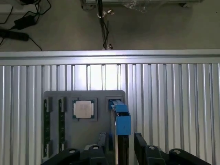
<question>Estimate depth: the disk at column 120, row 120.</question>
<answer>About 18.4 cm</answer>
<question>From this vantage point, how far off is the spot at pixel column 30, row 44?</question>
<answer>About 120.3 cm</answer>
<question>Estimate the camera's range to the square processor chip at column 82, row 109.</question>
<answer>About 32.3 cm</answer>
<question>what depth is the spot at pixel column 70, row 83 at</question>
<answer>About 34.7 cm</answer>
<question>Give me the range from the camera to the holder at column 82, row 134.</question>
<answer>About 33.3 cm</answer>
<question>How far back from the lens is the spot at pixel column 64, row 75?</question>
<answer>About 34.9 cm</answer>
